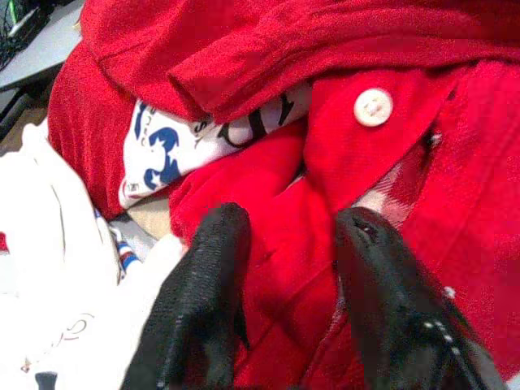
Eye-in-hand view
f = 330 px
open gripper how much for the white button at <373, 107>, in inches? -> 0.5 inches.
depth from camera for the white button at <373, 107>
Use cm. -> 9.7 centimeters.
